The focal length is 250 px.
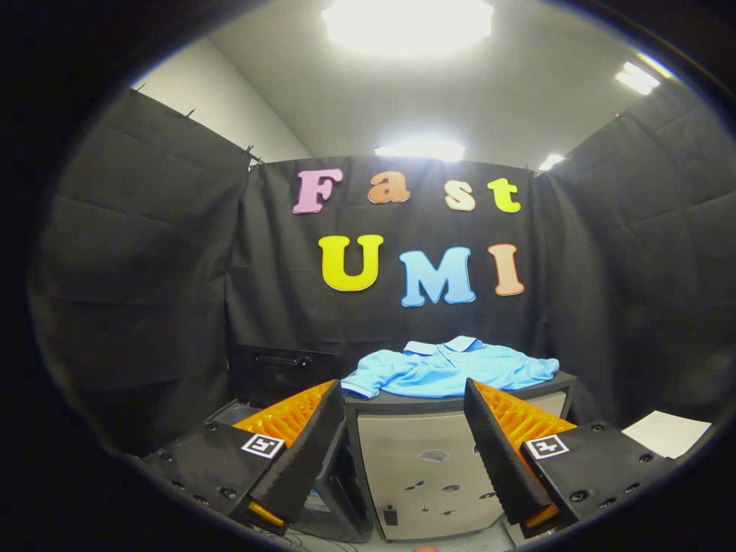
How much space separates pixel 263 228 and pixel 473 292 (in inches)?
43.97

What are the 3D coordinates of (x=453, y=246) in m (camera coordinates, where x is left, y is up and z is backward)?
(-0.408, 0.168, -1.156)

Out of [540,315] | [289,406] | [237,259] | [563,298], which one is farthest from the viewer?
[237,259]

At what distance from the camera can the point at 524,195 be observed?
1.159 meters

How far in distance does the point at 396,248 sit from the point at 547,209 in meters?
0.827

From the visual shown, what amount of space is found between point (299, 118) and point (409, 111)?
120.1cm

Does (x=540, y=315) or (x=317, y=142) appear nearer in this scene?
(x=540, y=315)

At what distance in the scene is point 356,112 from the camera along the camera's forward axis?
7.054ft

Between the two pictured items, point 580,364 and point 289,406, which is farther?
point 580,364

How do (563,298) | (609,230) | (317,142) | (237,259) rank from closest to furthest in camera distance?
(609,230)
(563,298)
(237,259)
(317,142)

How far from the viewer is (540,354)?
920 mm

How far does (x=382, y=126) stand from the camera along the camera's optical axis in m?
2.390

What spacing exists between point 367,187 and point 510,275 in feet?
3.020

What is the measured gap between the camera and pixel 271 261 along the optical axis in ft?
3.946

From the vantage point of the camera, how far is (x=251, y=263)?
3.817 feet

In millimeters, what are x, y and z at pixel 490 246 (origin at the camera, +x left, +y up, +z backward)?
(-590, 173, -1115)

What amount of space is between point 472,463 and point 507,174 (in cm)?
159.2

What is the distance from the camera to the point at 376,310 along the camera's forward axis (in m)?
1.166

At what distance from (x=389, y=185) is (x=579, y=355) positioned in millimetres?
1338

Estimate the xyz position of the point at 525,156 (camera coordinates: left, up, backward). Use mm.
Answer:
(-1945, 1844, -2439)

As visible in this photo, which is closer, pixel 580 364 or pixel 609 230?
pixel 609 230

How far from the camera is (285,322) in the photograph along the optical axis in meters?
1.149

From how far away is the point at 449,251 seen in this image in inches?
45.41
